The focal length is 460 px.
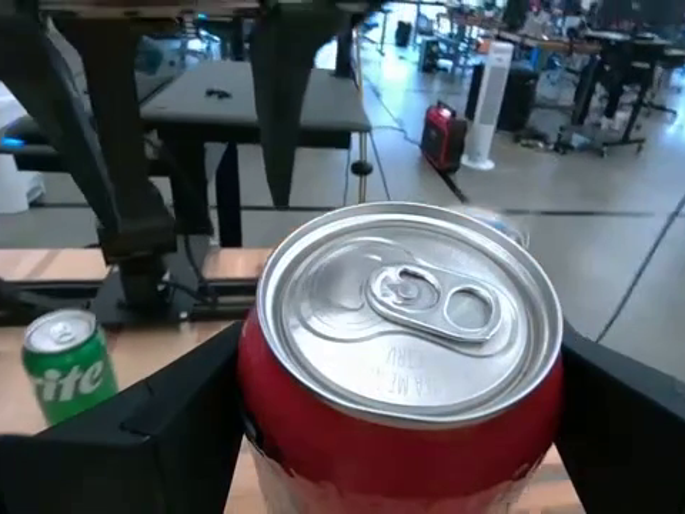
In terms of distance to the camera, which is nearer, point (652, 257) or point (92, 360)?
point (92, 360)

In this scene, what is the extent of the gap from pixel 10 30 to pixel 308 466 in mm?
157

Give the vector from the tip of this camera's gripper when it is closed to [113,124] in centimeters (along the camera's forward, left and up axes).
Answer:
(33.5, 22.9, 14.4)

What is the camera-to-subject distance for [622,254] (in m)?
2.60

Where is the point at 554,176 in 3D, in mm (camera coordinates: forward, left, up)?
(3576, -1657, 628)

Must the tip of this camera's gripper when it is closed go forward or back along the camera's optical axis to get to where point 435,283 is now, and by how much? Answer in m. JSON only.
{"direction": "back", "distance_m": 0.022}

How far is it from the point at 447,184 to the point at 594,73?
207.0cm

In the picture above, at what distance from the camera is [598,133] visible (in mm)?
4311

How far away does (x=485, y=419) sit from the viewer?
0.228 feet

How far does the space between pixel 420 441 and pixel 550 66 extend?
17.924 feet

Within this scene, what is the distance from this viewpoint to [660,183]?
3596 mm

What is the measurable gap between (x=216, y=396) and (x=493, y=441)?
1.82 inches

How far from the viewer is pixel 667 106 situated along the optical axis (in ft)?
16.53

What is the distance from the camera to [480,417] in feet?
0.22

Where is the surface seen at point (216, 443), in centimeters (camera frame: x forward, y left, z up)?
(8.1, 2.2, -3.2)

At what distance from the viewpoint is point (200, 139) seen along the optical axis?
0.94m

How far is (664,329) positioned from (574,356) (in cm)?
241.0

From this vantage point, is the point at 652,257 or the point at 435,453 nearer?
the point at 435,453

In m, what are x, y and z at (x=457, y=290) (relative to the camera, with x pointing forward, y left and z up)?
(0.086, -0.021, -0.006)

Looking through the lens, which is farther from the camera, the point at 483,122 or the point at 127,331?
the point at 483,122

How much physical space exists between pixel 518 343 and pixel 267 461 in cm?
4.9

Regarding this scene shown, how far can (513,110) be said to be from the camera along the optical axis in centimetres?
435.4

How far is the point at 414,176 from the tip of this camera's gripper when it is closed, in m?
3.38

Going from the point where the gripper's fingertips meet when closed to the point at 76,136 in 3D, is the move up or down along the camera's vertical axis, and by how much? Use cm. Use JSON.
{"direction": "up", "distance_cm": 6.2}

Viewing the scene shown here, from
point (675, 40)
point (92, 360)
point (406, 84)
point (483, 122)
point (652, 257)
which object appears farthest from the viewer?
point (406, 84)

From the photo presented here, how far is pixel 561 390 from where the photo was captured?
83 millimetres

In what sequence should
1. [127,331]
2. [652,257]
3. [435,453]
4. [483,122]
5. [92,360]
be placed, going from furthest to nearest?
[483,122]
[652,257]
[127,331]
[92,360]
[435,453]
